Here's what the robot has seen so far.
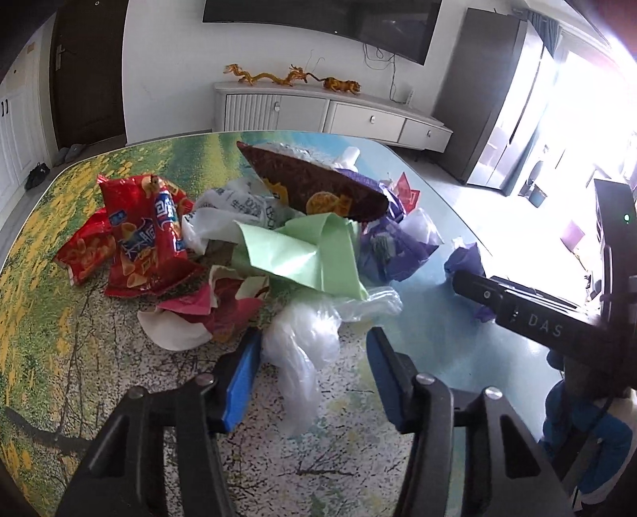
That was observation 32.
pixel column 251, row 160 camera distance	150 mm
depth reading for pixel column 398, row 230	156 mm
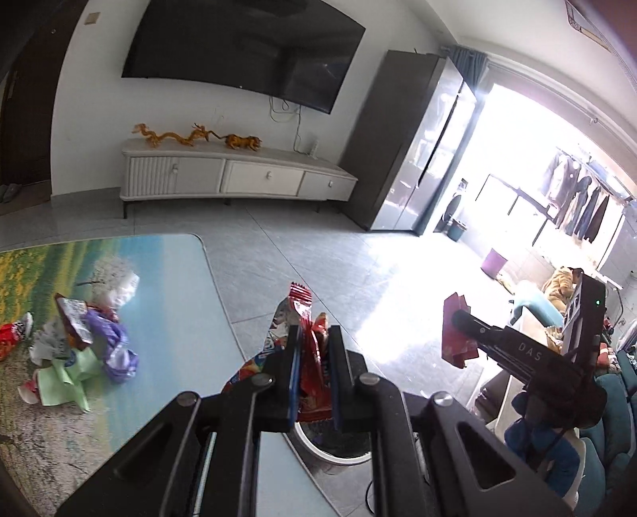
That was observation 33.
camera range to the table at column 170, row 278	358 mm
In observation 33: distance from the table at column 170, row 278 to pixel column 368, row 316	1032 mm
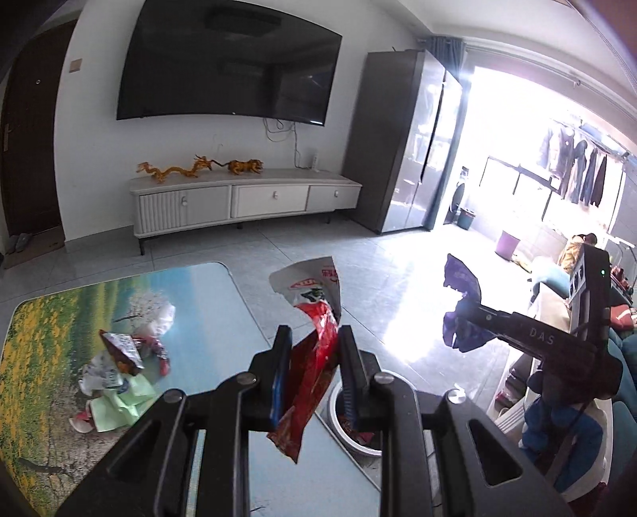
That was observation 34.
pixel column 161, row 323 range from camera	320 mm
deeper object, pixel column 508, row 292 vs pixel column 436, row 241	pixel column 436, row 241
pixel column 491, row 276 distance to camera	1964 mm
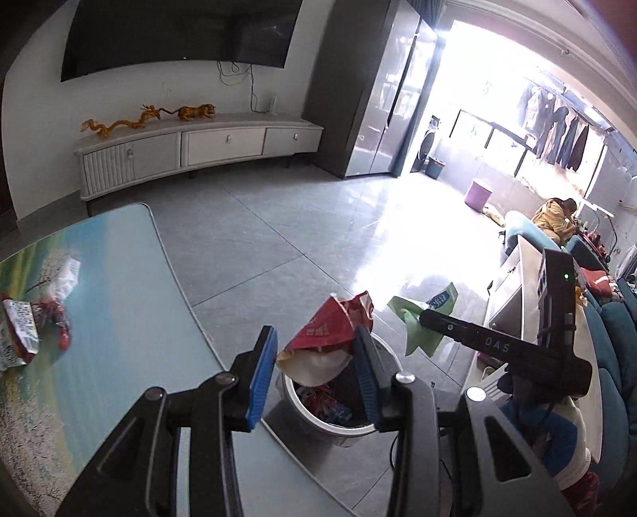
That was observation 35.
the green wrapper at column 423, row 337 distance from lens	223 mm
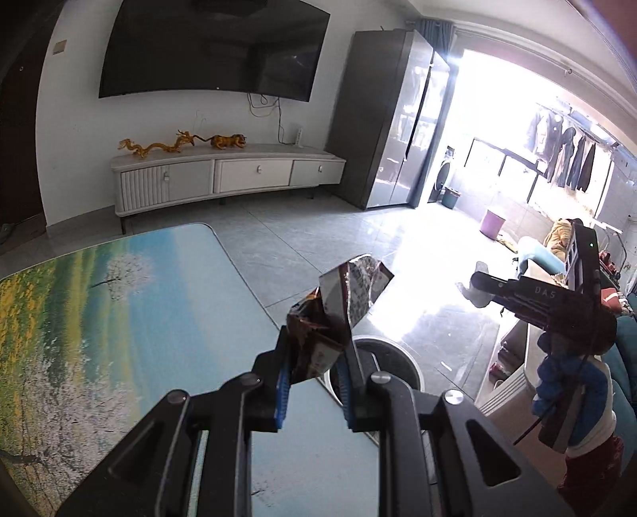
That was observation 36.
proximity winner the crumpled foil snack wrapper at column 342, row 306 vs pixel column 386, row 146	the crumpled foil snack wrapper at column 342, row 306
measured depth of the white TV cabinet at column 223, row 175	1399 mm
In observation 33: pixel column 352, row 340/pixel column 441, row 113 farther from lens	pixel column 441, row 113
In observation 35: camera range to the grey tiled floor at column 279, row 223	1258 mm
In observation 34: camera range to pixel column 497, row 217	3074 mm
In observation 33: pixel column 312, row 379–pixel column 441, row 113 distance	2294 mm
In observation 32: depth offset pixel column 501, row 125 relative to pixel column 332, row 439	1176 mm
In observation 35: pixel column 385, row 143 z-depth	2065 mm
